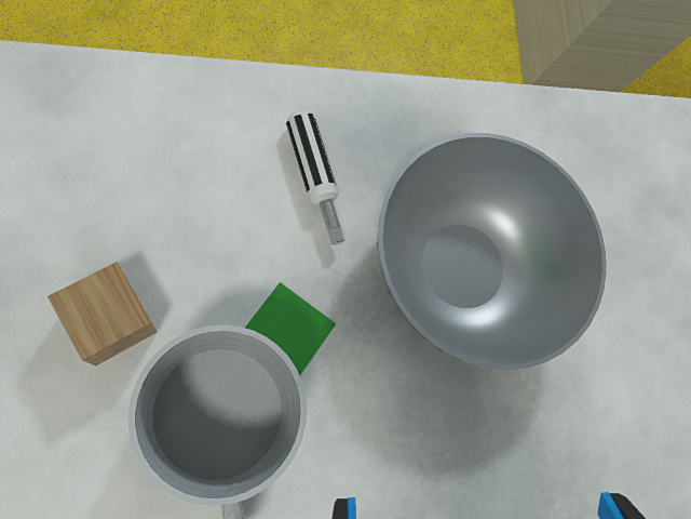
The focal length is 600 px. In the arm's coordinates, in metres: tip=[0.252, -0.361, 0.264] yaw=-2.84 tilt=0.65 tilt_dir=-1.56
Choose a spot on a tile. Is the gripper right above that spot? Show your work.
Tile: at (292, 325)
Where the gripper would land if it went straight down: (285, 440)
Offset right in the picture ≈ 0.004 m
Offset up in the picture ≈ 0.073 m
Picture right, in the arm's axes = (cos(yaw), sin(yaw)) = (cos(-2.84), sin(-2.84)) = (-0.955, -0.297)
Picture up, in the arm's axes = (-sin(yaw), cos(yaw)) = (0.297, -0.955)
Move = offset right * picture right + offset up * picture up = 0.004 * (-0.955, -0.297) + 0.073 * (0.297, -0.955) = (0.018, -0.071) m
Target = tip + move = (0.252, -0.361) + (0.018, -0.071) = (0.270, -0.432) m
Distance to move = sqrt(0.018^2 + (-0.071)^2) = 0.073 m
Lined up (within 0.02 m)? 0.073 >= 0.02, so no
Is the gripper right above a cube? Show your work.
Cube: at (102, 315)
Where the gripper would land if it went straight down: (285, 440)
Offset right in the picture ≈ -0.107 m
Offset up in the picture ≈ 0.072 m
Picture right, in the arm's axes = (cos(yaw), sin(yaw)) = (cos(-2.84), sin(-2.84)) = (-0.955, -0.297)
Picture up, in the arm's axes = (-sin(yaw), cos(yaw)) = (0.297, -0.955)
Move = offset right * picture right + offset up * picture up = -0.107 * (-0.955, -0.297) + 0.072 * (0.297, -0.955) = (0.124, -0.037) m
Target = tip + move = (0.252, -0.361) + (0.124, -0.037) = (0.376, -0.398) m
Distance to move = sqrt(0.124^2 + (-0.037)^2) = 0.129 m
Lined up (within 0.02 m)? 0.129 >= 0.02, so no
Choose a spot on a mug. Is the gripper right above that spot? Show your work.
Mug: at (217, 416)
Where the gripper would land if it went straight down: (285, 440)
Offset right in the picture ≈ -0.042 m
Offset up in the picture ≈ 0.016 m
Picture right, in the arm's axes = (cos(yaw), sin(yaw)) = (cos(-2.84), sin(-2.84)) = (-0.955, -0.297)
Picture up, in the arm's axes = (-sin(yaw), cos(yaw)) = (0.297, -0.955)
Move = offset right * picture right + offset up * picture up = -0.042 * (-0.955, -0.297) + 0.016 * (0.297, -0.955) = (0.045, -0.003) m
Target = tip + move = (0.252, -0.361) + (0.045, -0.003) = (0.297, -0.364) m
Distance to move = sqrt(0.045^2 + (-0.003)^2) = 0.045 m
Lined up (within 0.02 m)? 0.045 >= 0.02, so no
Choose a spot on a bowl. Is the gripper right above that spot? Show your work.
Bowl: at (491, 251)
Where the gripper would land if it went straight down: (285, 440)
Offset right in the picture ≈ 0.150 m
Offset up in the picture ≈ 0.129 m
Picture right, in the arm's axes = (cos(yaw), sin(yaw)) = (cos(-2.84), sin(-2.84)) = (-0.955, -0.297)
Picture up, in the arm's axes = (-sin(yaw), cos(yaw)) = (0.297, -0.955)
Move = offset right * picture right + offset up * picture up = 0.150 * (-0.955, -0.297) + 0.129 * (0.297, -0.955) = (-0.105, -0.168) m
Target = tip + move = (0.252, -0.361) + (-0.105, -0.168) = (0.147, -0.529) m
Distance to move = sqrt((-0.105)^2 + (-0.168)^2) = 0.198 m
Lined up (within 0.02 m)? 0.198 >= 0.02, so no
